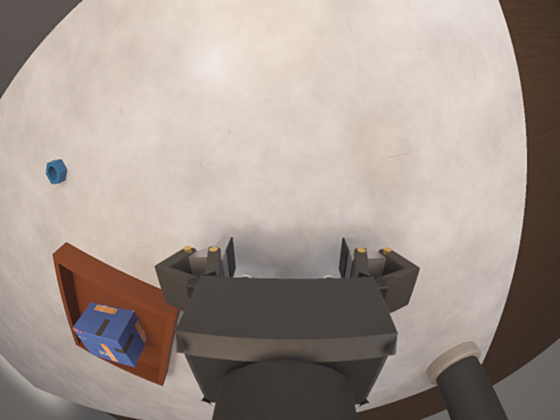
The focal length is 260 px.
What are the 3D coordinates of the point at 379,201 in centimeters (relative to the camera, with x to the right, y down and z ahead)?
(7.1, -0.6, 17.4)

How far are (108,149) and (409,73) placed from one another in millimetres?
220

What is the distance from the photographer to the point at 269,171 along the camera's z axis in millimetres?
167

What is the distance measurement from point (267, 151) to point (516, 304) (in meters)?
2.723

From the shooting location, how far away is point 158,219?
0.598 feet

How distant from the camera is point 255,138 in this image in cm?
15.7

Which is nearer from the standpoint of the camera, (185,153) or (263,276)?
(185,153)

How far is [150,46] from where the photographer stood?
0.130 m

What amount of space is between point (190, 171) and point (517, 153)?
0.273 m

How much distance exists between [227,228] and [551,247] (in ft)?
8.514

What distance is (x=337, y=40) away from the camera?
130 mm

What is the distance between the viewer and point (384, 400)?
0.322 meters

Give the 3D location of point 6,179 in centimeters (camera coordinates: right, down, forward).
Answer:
(-30.6, -3.4, 16.6)

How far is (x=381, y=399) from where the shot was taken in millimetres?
319

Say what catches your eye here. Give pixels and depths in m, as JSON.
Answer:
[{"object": "tray", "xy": [126, 289], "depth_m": 0.192}, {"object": "nut", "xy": [59, 169], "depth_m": 0.155}, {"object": "box", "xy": [111, 333], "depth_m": 0.191}]

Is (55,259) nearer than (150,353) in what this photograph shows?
Yes

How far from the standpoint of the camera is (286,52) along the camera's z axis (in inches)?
5.29

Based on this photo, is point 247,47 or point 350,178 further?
point 350,178
